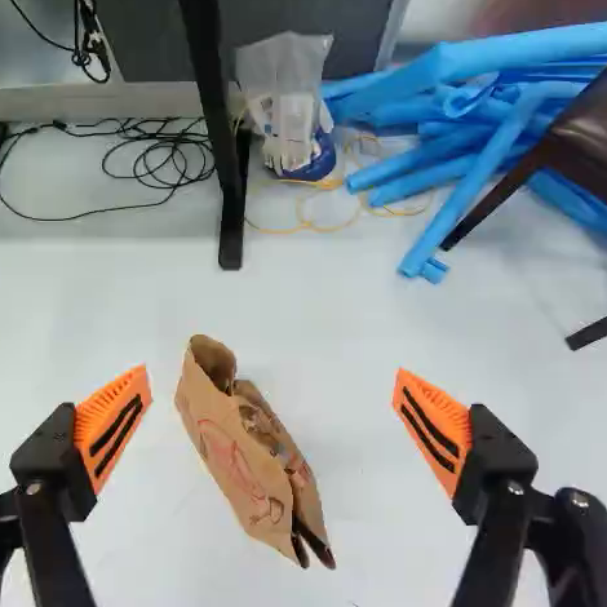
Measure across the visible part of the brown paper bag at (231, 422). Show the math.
Physical size ≈ 32.0 cm
Edge pixels: (187, 349), (301, 538)
Size in pixels = sqrt((301 - 187)^2 + (538 - 349)^2) = 221 px
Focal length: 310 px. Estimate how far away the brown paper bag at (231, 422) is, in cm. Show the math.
Depth = focal length * physical size / size in pixels = 310 * 32.0 / 221 = 44.9 cm
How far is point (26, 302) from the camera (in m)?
0.88
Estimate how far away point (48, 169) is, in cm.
104.8
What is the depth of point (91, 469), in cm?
12.3
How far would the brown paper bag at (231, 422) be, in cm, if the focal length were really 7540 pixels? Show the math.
Depth = focal length * physical size / size in pixels = 7540 * 32.0 / 221 = 1091.8 cm
